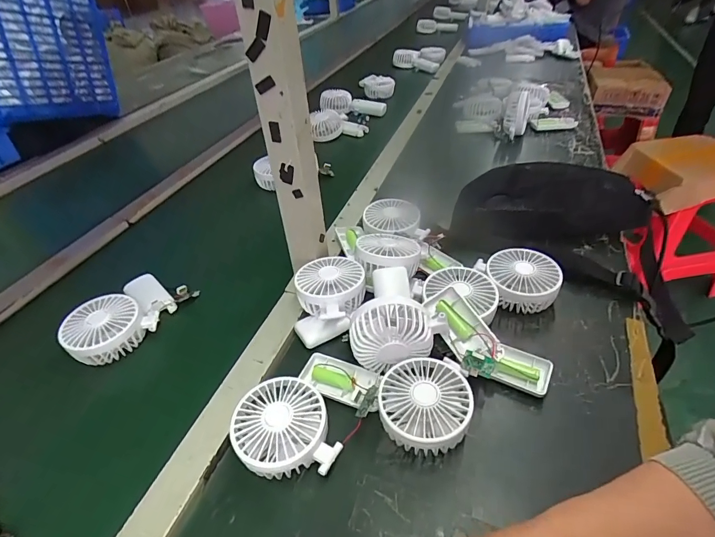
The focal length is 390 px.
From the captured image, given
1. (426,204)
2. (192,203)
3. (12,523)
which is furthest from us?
(426,204)

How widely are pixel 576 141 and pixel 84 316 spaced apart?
926mm

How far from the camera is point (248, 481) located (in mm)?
358

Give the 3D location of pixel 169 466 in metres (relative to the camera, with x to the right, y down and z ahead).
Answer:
(-0.180, 0.190, 0.377)

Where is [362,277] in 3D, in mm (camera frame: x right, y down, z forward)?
(6, 11, 478)

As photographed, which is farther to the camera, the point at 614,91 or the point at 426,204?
the point at 614,91

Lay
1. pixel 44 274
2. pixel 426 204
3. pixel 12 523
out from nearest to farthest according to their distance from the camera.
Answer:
1. pixel 12 523
2. pixel 44 274
3. pixel 426 204

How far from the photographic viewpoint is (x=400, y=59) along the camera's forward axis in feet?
4.537

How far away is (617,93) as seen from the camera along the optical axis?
164.9cm

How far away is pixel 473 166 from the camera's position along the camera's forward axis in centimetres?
83.0

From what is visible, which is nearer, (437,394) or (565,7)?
(437,394)

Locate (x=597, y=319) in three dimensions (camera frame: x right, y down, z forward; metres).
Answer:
(0.286, 0.061, 0.468)

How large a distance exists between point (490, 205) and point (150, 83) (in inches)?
50.46

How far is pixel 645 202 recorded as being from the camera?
0.563 m

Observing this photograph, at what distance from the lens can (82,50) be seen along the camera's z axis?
99.1cm

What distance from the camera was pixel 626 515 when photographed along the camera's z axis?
26.6cm

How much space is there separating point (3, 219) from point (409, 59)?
1263mm

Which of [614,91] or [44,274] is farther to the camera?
[614,91]

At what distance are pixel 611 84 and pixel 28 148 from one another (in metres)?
2.037

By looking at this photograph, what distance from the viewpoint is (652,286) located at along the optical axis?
1.920 ft

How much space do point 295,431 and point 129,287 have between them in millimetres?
347

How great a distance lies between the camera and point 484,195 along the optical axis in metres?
0.583

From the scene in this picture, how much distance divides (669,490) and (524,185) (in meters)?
0.431
